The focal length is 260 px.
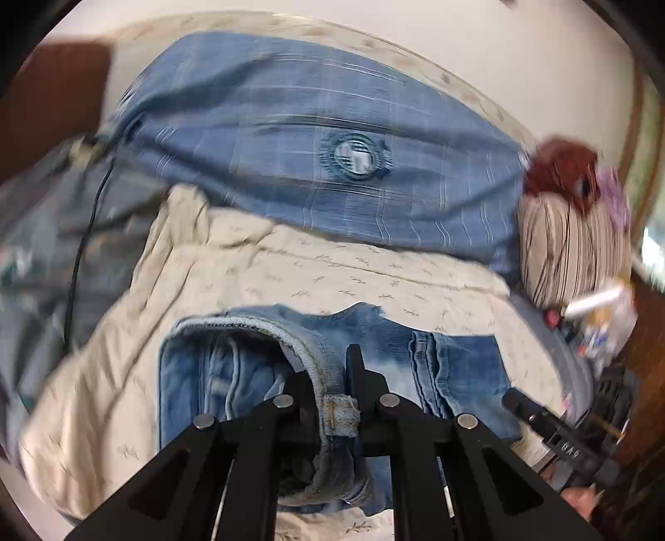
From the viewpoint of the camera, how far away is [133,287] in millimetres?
269

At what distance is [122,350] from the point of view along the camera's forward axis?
0.20 meters

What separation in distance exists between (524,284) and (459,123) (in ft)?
1.65

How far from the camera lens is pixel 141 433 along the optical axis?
157mm

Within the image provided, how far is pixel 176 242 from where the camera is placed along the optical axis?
1.189 ft

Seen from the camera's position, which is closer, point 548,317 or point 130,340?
point 130,340

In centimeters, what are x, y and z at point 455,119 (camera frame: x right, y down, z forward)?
(31.5, -42.5, 48.9)

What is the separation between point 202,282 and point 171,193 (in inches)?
6.93

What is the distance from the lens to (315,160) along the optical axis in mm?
457

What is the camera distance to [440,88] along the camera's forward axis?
2.069 feet

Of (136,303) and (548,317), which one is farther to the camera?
(548,317)

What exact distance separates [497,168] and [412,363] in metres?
0.63

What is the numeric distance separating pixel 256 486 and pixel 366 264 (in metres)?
0.44

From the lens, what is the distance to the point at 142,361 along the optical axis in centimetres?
21.3

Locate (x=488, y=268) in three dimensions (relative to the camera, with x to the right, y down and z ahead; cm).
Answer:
(46.0, -5.3, 64.2)

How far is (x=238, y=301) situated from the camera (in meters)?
0.32

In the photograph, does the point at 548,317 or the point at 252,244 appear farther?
the point at 548,317

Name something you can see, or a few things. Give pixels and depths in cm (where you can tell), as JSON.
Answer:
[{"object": "black cable", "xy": [80, 251]}, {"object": "round emblem", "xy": [353, 154], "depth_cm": 47.8}, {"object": "striped pillow", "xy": [570, 246]}]
